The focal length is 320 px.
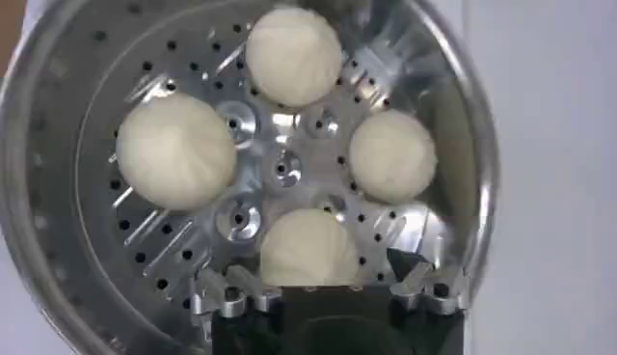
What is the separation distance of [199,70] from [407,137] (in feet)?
0.550

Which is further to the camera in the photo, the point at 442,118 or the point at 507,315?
the point at 507,315

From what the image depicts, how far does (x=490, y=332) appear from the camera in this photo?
0.452 meters

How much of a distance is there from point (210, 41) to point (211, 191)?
125 mm

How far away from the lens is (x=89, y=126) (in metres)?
0.211

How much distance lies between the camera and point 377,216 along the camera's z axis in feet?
0.903

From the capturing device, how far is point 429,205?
0.904 feet

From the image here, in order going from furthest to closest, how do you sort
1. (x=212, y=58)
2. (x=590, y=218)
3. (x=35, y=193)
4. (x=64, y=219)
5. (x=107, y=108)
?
(x=590, y=218)
(x=212, y=58)
(x=107, y=108)
(x=64, y=219)
(x=35, y=193)

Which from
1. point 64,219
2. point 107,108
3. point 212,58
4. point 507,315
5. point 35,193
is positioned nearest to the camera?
point 35,193

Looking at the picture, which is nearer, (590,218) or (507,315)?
(507,315)

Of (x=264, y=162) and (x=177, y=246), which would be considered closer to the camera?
(x=177, y=246)

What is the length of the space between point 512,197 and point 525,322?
188 millimetres

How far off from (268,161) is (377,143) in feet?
0.288

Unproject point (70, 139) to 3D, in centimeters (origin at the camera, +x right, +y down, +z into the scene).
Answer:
(-15.2, -2.8, 19.9)

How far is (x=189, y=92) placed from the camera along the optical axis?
0.241 metres

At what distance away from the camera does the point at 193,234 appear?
0.228 m

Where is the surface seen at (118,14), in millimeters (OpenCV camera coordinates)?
(-123, -107, 200)

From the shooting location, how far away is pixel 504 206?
491 mm

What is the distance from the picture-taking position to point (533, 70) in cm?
54.2

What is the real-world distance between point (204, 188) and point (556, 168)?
58.2 cm

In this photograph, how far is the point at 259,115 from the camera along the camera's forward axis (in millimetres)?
256

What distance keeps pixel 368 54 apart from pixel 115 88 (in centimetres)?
20.3

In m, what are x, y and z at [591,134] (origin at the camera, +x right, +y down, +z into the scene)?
(0.500, -0.088, 0.566)
